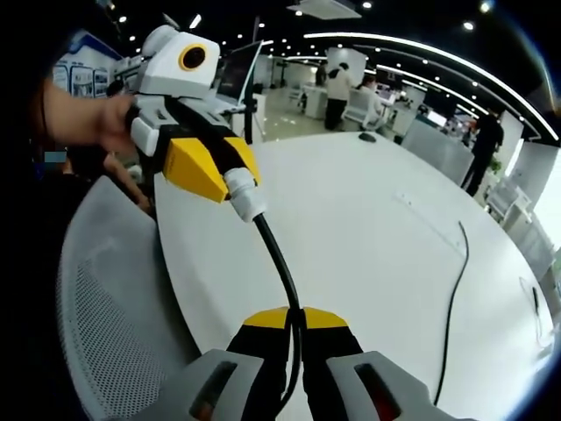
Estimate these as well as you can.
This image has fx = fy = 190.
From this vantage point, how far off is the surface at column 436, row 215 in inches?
17.6in
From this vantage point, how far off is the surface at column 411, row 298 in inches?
10.1in
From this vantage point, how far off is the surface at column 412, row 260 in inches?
12.5in
